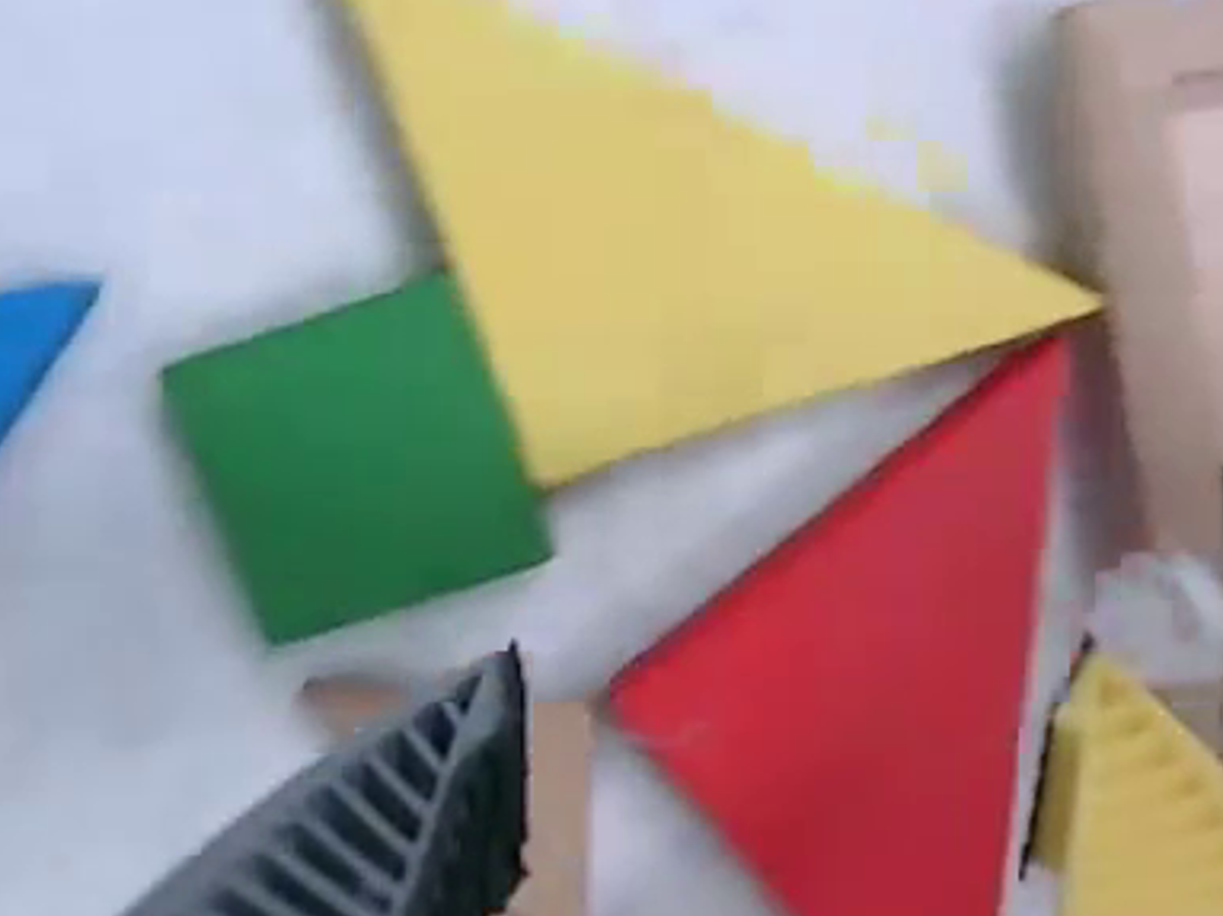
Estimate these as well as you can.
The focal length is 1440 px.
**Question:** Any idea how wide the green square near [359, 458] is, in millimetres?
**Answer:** The green square near [359, 458]: about 36 mm.

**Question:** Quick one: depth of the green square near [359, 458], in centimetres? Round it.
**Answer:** Roughly 17 cm from the viewpoint.

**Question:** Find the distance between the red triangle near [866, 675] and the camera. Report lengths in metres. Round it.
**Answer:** It's about 0.17 m away.

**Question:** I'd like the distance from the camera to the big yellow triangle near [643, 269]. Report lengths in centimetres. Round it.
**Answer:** It's roughly 17 cm from the lens.

